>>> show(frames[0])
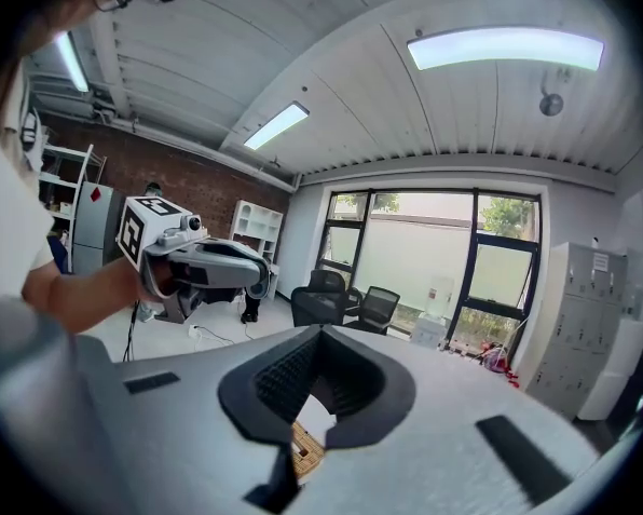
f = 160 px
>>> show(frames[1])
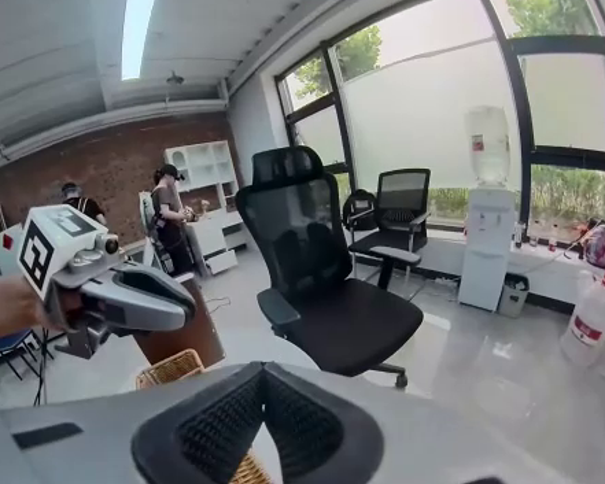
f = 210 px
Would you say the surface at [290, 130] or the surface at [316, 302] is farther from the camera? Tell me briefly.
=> Looks like the surface at [290, 130].
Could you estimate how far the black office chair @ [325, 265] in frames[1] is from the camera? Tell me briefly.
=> Around 1.04 m.
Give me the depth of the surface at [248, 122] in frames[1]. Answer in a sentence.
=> The depth is 3.08 m.
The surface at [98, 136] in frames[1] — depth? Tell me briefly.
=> 1.99 m from the camera.
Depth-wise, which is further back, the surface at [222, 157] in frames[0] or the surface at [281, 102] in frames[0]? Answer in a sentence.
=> The surface at [222, 157] in frames[0] is the more distant one.
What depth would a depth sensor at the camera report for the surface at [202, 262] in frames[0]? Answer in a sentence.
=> The camera is 0.13 m from the surface at [202, 262] in frames[0].
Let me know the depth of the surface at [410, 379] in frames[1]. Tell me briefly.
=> 0.96 m or so.
